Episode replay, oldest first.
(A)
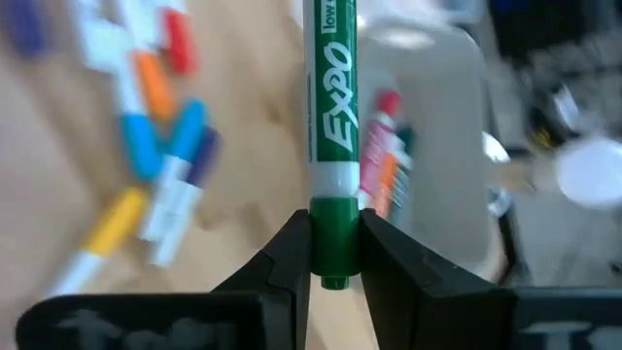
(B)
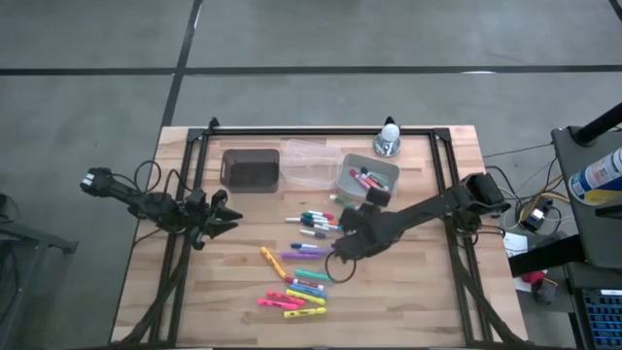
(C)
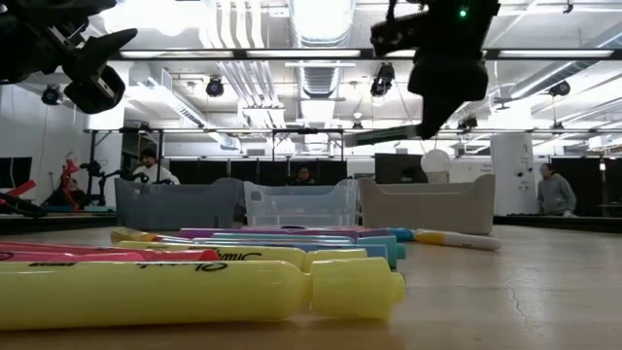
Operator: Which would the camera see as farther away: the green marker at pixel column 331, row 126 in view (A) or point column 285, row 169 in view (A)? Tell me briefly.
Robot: Farther: point column 285, row 169 in view (A)
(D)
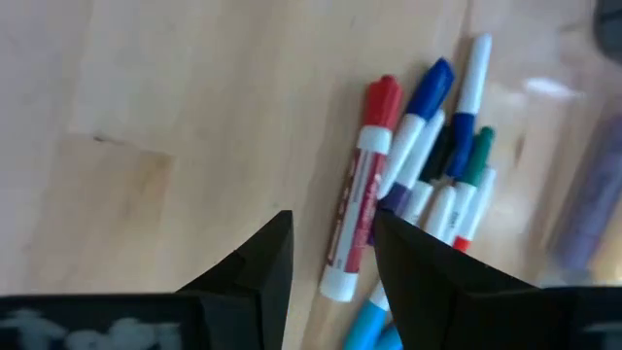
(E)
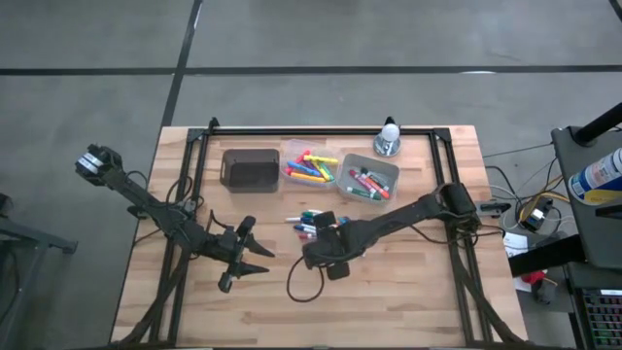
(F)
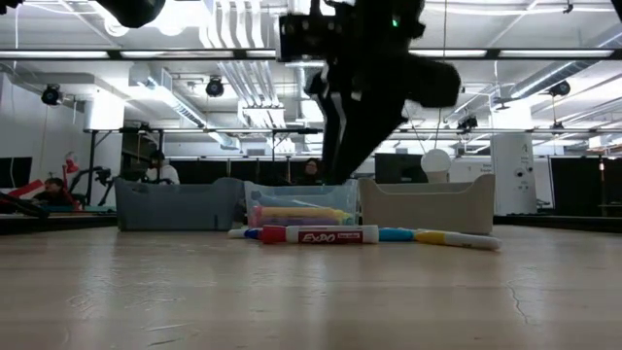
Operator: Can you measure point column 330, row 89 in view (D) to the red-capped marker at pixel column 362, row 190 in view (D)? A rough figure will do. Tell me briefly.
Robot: Around 5 centimetres, point to point.
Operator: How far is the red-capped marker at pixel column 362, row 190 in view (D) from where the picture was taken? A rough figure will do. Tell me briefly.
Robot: Maybe 16 centimetres.
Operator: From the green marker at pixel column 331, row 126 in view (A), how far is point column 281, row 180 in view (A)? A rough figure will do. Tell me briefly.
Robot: Looks like 16 centimetres.
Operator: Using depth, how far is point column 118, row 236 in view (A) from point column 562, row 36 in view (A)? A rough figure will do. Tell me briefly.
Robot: The distance is about 254 centimetres.
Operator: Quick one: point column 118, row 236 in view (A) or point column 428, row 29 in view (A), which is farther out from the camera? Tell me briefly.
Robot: Point column 428, row 29 in view (A) lies farther out.
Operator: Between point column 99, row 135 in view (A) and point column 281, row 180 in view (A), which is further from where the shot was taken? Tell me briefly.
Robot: point column 281, row 180 in view (A)
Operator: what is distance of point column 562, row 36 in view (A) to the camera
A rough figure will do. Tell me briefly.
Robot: I'd say 191 centimetres.
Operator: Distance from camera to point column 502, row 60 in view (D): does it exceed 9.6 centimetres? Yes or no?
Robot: Yes.
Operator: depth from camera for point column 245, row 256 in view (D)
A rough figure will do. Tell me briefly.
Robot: About 7 centimetres from the camera.
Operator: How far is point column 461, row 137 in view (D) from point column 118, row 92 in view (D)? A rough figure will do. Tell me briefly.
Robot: 18 centimetres
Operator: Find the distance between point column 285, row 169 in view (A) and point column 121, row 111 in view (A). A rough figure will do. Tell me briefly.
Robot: The distance is about 12 centimetres.
